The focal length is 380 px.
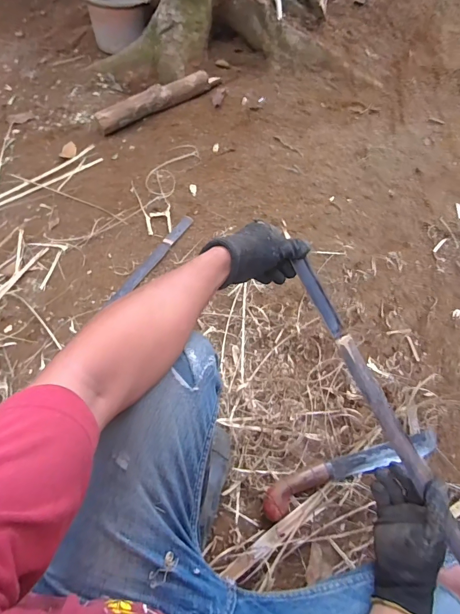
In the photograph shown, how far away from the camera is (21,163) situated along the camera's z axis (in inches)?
47.01

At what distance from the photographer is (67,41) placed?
1590 mm

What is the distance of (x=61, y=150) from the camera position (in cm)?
123.2

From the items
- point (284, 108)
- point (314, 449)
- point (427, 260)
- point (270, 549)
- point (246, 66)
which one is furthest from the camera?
point (246, 66)

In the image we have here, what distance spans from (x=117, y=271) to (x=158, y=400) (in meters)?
0.629

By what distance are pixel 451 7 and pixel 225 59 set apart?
2.878 feet

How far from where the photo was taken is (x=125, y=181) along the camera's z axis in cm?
114.1

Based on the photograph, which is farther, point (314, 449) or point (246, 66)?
point (246, 66)

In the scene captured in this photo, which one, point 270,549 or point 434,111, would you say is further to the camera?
point 434,111

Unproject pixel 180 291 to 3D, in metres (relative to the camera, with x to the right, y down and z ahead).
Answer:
(-0.051, -0.016, 0.387)

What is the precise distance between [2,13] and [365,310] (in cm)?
209.4

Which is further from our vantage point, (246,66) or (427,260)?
(246,66)

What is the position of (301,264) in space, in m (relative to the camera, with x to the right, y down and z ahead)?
(0.098, -0.059, 0.529)

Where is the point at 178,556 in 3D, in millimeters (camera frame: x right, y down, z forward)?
(-56, 267, 410)

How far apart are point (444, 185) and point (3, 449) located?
1.168 meters

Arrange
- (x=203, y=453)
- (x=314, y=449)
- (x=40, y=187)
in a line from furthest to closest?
(x=40, y=187)
(x=314, y=449)
(x=203, y=453)

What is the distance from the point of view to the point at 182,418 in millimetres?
397

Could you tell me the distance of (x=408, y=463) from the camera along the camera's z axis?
49.9 cm

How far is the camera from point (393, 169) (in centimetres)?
108.1

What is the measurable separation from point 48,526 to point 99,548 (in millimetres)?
202

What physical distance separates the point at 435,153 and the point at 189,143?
73.5 centimetres

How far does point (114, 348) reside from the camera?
1.055 ft

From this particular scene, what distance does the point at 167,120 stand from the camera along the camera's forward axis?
128.2 centimetres
